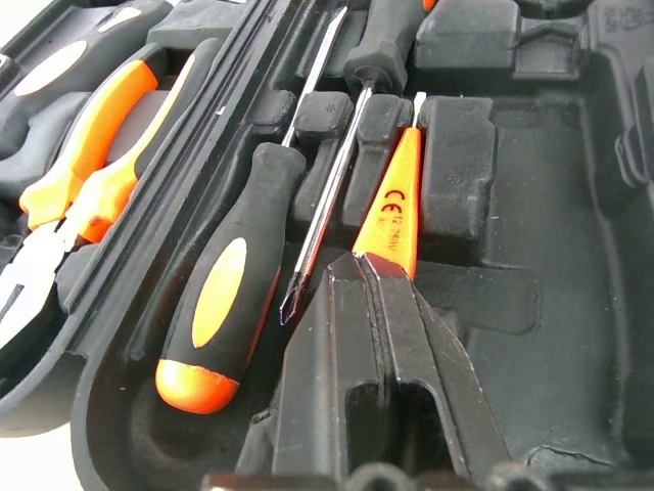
**Question:** Compare the depth of the slim orange screwdriver at column 393, row 210 and the spot at pixel column 84, row 125. Which is farther? Answer in JSON.
**Answer:** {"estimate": "spot at pixel column 84, row 125"}

**Question:** Report the depth difference of the spot at pixel column 209, row 81 with respect to the spot at pixel column 203, row 289. (in meters) No need to be exact. Answer in JSON.
**Answer:** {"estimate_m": 0.04}

**Question:** What's the distance from my viewpoint to the spot at pixel column 55, row 108? (in meters) No need to be exact. Answer in JSON.
**Answer:** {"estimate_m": 0.17}

